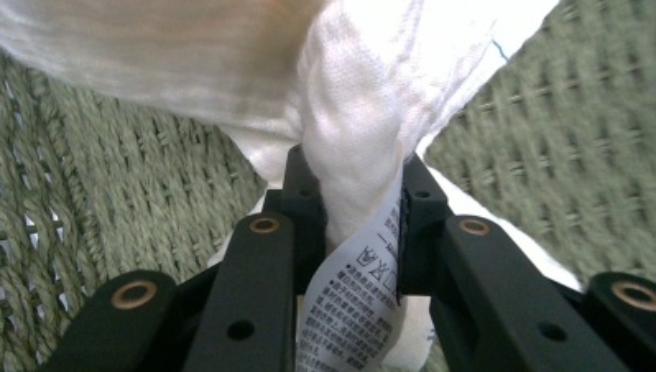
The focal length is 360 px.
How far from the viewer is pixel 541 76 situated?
12.9cm

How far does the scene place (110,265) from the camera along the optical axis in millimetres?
140

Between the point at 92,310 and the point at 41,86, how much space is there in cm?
12.4

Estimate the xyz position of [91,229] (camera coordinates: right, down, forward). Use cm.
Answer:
(-9.4, 1.7, 13.9)

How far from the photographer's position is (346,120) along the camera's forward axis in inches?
3.00

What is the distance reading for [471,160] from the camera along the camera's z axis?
131mm

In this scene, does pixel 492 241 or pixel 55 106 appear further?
pixel 55 106

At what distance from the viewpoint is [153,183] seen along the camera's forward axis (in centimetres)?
13.8

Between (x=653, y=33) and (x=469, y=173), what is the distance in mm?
81

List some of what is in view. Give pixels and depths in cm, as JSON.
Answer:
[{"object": "cloth", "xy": [364, 107], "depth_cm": 7.6}]

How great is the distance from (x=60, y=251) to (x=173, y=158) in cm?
5.9

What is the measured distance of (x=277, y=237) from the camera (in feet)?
0.24

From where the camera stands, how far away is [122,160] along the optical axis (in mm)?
138

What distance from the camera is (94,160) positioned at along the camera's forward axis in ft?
0.45

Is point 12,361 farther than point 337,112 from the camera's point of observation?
Yes

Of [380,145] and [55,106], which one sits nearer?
[380,145]

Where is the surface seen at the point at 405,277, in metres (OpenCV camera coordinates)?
(0.019, 0.022, 0.087)

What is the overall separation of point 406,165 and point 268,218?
0.129 ft
